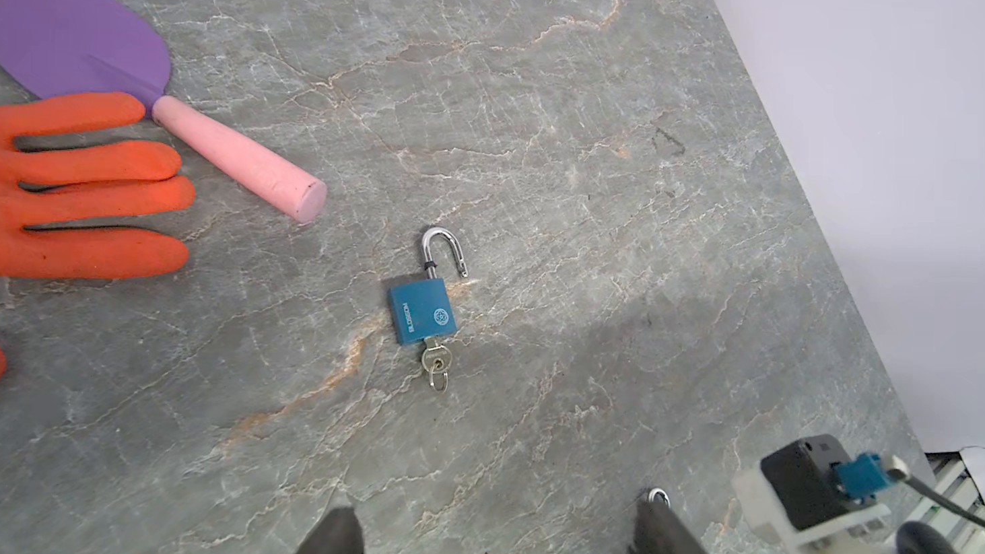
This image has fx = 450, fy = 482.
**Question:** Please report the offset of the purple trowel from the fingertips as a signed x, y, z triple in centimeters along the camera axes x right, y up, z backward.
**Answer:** (-23.4, 17.5, -15.4)

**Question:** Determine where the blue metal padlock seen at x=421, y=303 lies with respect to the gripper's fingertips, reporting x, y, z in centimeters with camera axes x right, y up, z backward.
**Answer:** (-4.2, 3.5, -19.2)

